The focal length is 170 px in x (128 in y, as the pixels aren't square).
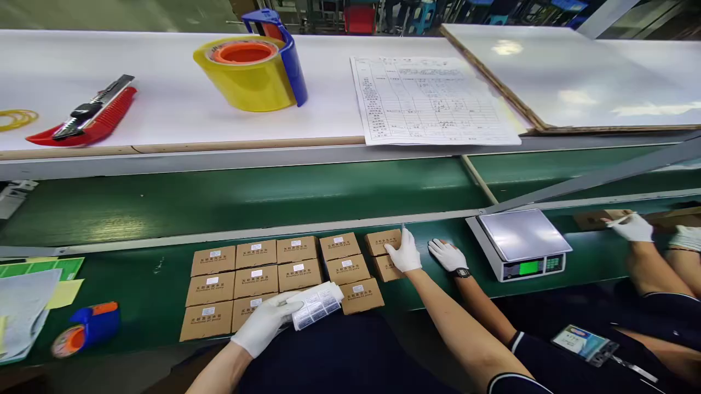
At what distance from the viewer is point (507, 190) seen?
861 millimetres

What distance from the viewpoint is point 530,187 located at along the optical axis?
84.5 centimetres

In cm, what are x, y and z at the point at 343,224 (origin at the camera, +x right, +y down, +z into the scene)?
(-3.7, 11.1, 60.3)

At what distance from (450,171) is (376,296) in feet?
2.826

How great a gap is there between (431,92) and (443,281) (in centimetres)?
76.8

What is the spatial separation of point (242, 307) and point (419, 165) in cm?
106.2

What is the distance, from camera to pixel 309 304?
1.274 feet

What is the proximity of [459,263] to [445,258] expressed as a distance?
0.054 m

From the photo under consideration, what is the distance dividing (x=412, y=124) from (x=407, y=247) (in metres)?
0.465

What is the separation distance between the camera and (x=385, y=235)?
0.610m

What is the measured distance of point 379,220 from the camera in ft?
2.020

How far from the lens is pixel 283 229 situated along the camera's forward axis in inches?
23.32

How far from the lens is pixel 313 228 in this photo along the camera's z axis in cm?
59.4

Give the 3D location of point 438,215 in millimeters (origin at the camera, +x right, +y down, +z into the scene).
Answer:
(345, 81, 702)

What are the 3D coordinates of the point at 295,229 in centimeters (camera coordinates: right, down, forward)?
(-20.1, 13.1, 59.1)

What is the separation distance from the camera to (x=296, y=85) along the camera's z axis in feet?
0.749

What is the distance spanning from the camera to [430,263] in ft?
2.258
